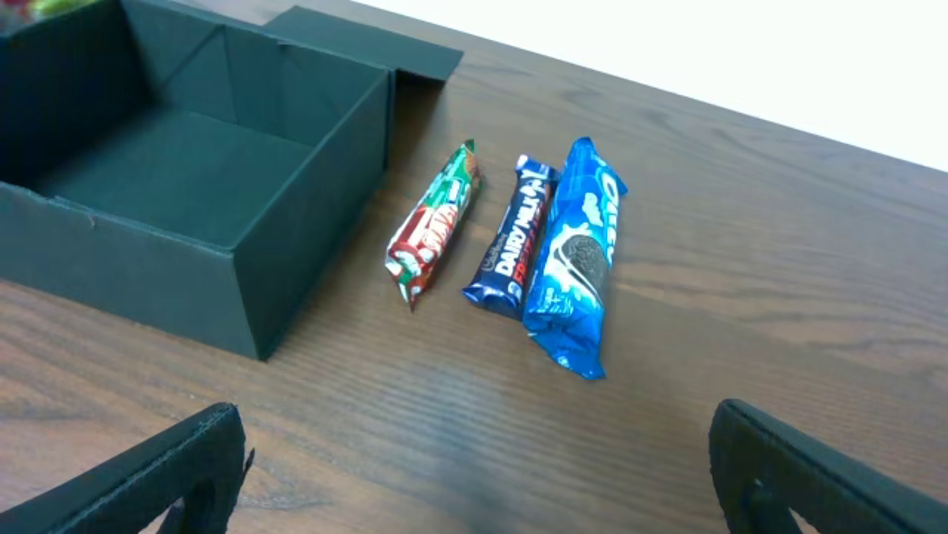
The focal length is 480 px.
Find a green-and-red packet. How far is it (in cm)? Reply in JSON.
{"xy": [422, 236], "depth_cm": 28.6}
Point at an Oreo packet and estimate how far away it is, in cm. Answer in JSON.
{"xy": [565, 310], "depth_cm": 24.7}
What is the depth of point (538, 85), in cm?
50.9
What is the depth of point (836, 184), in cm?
47.9
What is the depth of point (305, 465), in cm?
21.3
